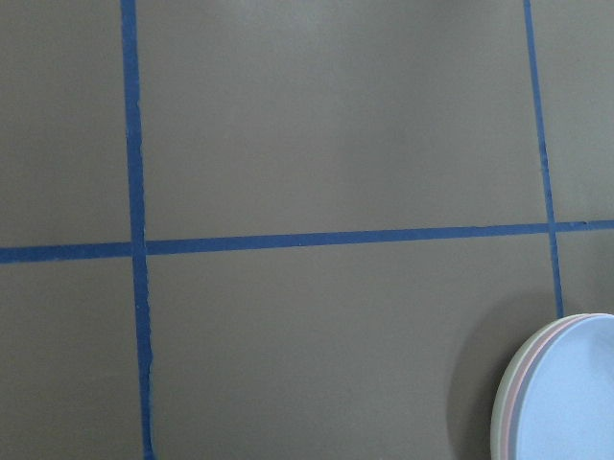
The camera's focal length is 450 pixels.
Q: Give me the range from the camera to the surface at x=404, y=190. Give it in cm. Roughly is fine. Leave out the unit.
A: 40
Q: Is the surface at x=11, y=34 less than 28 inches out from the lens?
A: yes
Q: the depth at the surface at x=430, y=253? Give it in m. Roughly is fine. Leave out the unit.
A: 0.40
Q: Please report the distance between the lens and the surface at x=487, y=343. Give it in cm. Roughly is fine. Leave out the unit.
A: 42
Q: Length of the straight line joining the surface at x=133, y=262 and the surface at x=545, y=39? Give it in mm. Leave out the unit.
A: 472
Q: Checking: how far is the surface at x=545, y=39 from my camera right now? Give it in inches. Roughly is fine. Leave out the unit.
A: 19
